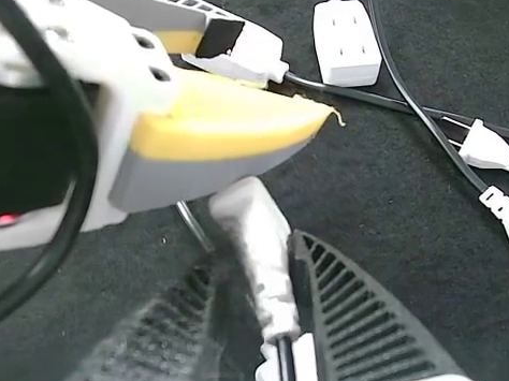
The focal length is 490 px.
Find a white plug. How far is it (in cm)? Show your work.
Position in the image: (484, 149)
Edge pixels: (477, 166), (499, 135)
Span in the image = √((499 − 477)² + (166 − 135)²) = 38 px
True span ≈ 1.9 cm
Depth = focal length × true span ÷ span in the image = 490 × 1.9 ÷ 38 = 24.5 cm
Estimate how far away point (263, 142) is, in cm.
11.4
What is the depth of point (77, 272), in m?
0.206
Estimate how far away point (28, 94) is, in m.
0.079
